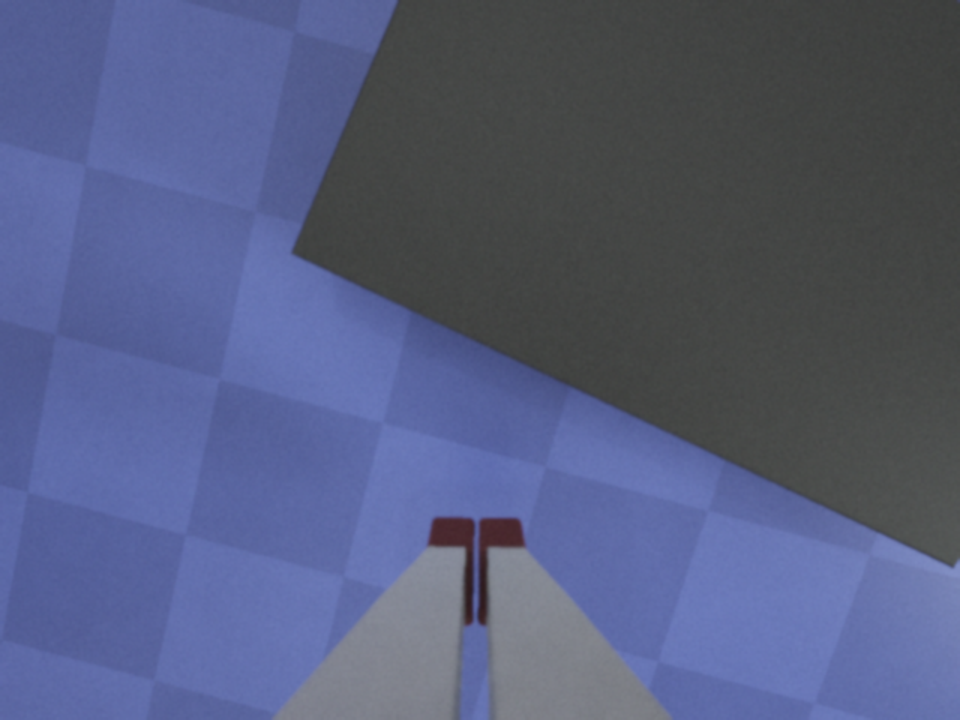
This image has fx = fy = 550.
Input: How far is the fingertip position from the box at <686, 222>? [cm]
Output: 9.5cm.
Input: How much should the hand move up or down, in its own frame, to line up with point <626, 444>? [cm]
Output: Up 2.0cm.
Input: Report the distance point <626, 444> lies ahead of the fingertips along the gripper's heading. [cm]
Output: 2.7cm.
